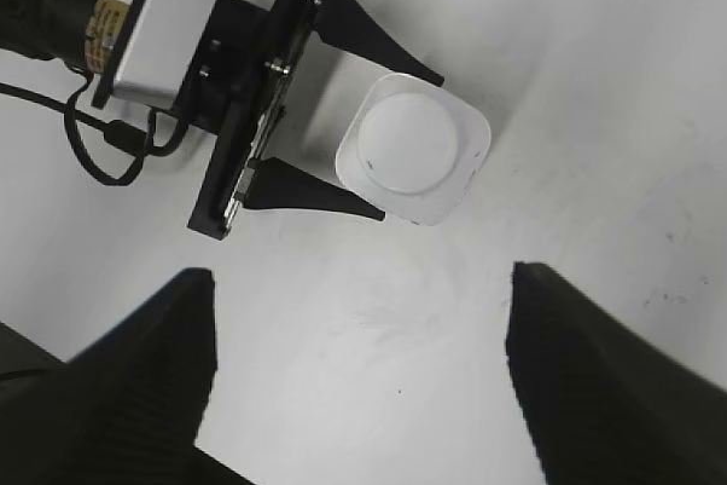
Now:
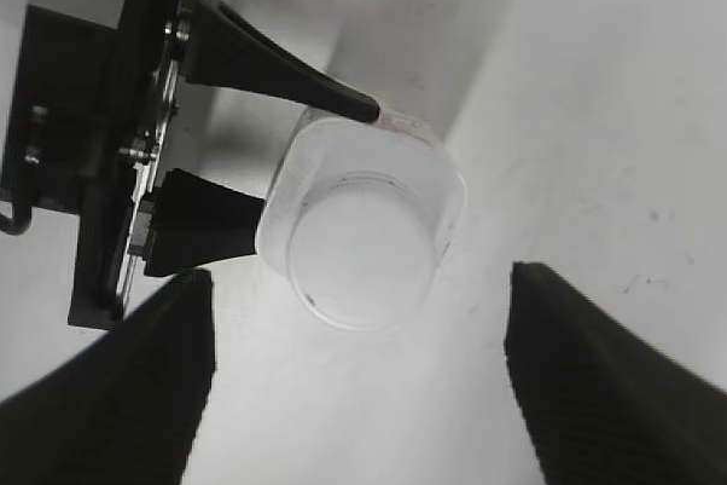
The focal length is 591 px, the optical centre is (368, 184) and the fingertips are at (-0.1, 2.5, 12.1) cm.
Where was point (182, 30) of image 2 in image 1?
out of view
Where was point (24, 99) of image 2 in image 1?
[208, 36]
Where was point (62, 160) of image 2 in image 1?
[221, 81]
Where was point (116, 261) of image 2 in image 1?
[231, 186]
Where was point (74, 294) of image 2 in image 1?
[196, 205]
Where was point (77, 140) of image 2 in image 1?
[234, 64]
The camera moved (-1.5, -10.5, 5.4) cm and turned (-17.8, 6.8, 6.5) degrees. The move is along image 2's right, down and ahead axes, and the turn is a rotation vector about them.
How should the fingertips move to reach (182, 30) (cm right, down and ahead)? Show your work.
In image 1: out of view, so can't triangulate
Depth ~ 18.1 cm
Right of the camera = (x - centre x) * depth / focal length = (182 - 368) * 18.1 / 591 = -5.7 cm
Down from the camera = (y - centre y) * depth / focal length = (30 - 184) * 18.1 / 591 = -4.7 cm
From the fingertips = (right, down, depth) - fingertips = (-5.7, -4.7, 18.1) - (-0.1, 2.5, 12.1) = (-5.6, -7.2, 6.0) cm
Between the fingers? no
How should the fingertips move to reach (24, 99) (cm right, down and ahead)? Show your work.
In image 1: (208, 36)
Lens distortion: small
Corrected for the turn = (208, 36) rotated by (17.8, -6.8, -6.5) degrees = (70, -167)
Disparity in y = -167 - 99 = -266 px
Pixels from centre = -167 - 184 = -351 px
Depth = (focal length * move down - pixels from centre * move ahead) / disparity = (591 * (-10.5) - (-351) * 5.4) / (-266) = (-6205.5 - (-1895.4)) / (-266) = -4310.1 / (-266) = 16.2 cm
Right of the camera = (x - centre x) * depth / focal length = (24 - 368) * 16.2 / 591 = -9.4 cm
Down from the camera = (y - centre y) * depth / focal length = (99 - 184) * 16.2 / 591 = -2.3 cm
From the fingertips = (right, down, depth) - fingertips = (-9.4, -2.3, 16.2) - (-0.1, 2.5, 12.1) = (-9.3, -4.8, 4.1) cm
Between the fingers? no
